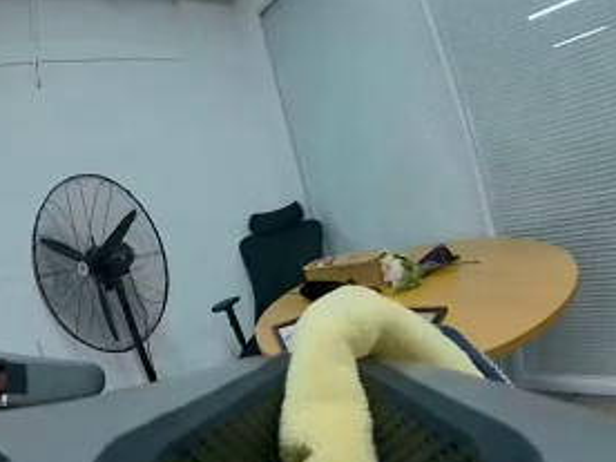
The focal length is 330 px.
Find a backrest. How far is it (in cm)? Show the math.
Position in the image: (284, 239)
Endpoints: (246, 267), (322, 249)
Size in pixels = √((322 − 246)² + (267 − 249)²) = 78 px
True size ≈ 45.2 cm
Distance = focal length × true size ÷ size in pixels = 330 × 45.2 ÷ 78 = 191.2 cm
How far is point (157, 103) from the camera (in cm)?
172.9
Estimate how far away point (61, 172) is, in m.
1.374
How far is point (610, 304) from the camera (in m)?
0.976
